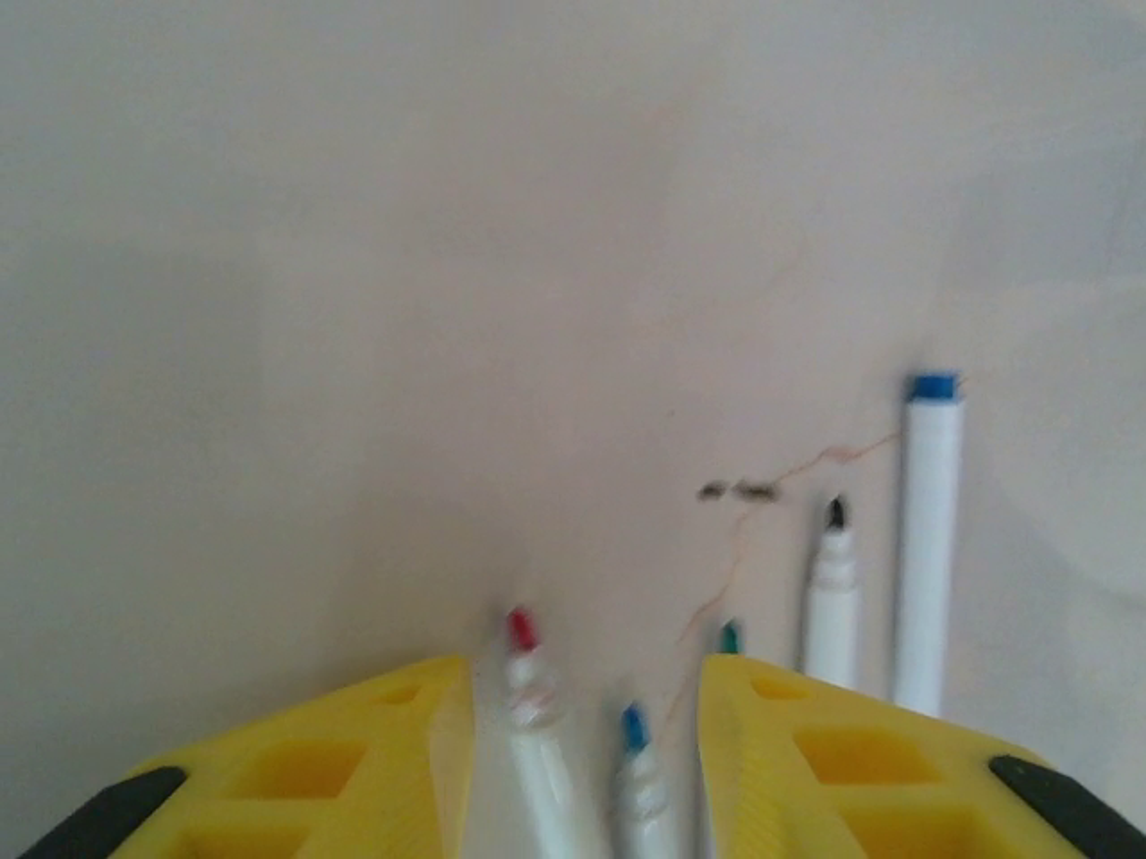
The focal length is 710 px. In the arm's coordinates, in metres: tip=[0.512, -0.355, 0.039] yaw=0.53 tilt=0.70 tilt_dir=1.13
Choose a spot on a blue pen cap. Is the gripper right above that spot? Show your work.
Blue pen cap: at (933, 385)
Where the gripper would land: (545, 665)
Offset right in the picture ~ 0.084 m
Offset up in the picture ~ 0.039 m
Picture right, in the arm's axes = (cos(yaw), sin(yaw)) = (cos(0.53), sin(0.53)) = (0.863, 0.506)
Picture up, in the arm's axes = (-sin(yaw), cos(yaw)) = (-0.506, 0.863)
Move = offset right * picture right + offset up * picture up = 0.084 * (0.863, 0.506) + 0.039 * (-0.506, 0.863) = (0.053, 0.076) m
Goal = tip + move = (0.512, -0.355) + (0.053, 0.076) = (0.565, -0.279) m
Distance to move = sqrt(0.053**2 + 0.076**2) = 0.093 m
Lined up (within 0.02 m)? 0.093 >= 0.02, so no
